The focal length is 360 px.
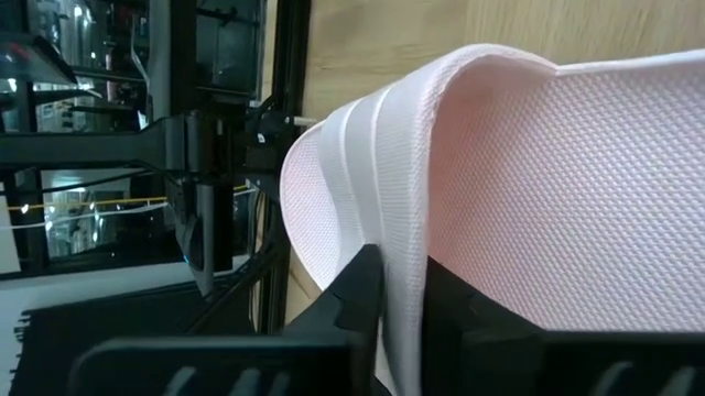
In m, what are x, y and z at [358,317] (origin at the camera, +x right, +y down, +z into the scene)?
(0.000, 0.021, 0.063)

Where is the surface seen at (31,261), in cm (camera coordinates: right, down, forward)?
(-272.0, 51.4, 292.0)

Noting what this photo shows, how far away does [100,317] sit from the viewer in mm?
2830

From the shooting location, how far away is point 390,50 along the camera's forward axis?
31.7cm

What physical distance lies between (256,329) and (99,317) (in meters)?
2.994

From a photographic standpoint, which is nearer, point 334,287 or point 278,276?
point 334,287

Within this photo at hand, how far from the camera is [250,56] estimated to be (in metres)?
3.608

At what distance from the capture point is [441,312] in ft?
0.223

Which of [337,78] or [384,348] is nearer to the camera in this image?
[384,348]

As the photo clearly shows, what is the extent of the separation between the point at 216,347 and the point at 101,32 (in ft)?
13.171

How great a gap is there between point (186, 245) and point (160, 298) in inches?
106.62

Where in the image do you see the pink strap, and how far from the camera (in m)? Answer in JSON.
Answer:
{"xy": [402, 209], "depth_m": 0.085}

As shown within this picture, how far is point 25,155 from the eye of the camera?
1.329 feet

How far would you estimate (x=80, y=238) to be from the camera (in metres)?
3.082

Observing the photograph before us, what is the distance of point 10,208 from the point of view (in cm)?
275.3

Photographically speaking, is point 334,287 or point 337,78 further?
point 337,78

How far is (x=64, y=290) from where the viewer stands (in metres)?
2.920

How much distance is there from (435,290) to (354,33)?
13.71 inches
